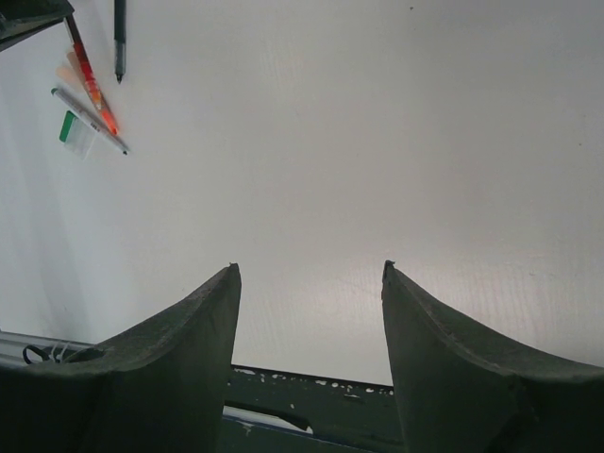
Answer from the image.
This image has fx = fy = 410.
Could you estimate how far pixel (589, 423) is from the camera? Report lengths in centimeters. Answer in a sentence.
The distance from the camera to pixel (589, 423) is 4.2 cm.
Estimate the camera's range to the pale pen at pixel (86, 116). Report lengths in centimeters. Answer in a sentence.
The distance between the lens and the pale pen at pixel (86, 116) is 45.2 cm.
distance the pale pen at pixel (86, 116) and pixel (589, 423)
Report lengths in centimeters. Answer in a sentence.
Pixel (589, 423) lies at a distance from the pale pen at pixel (86, 116) of about 51.0 cm.
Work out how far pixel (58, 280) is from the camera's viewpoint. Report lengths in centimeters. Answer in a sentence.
Seen from the camera, pixel (58, 280) lies at a depth of 57.7 cm.
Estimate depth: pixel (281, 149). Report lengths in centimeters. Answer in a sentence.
From the lens, pixel (281, 149) is about 33.8 cm away.
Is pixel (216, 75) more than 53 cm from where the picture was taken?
no
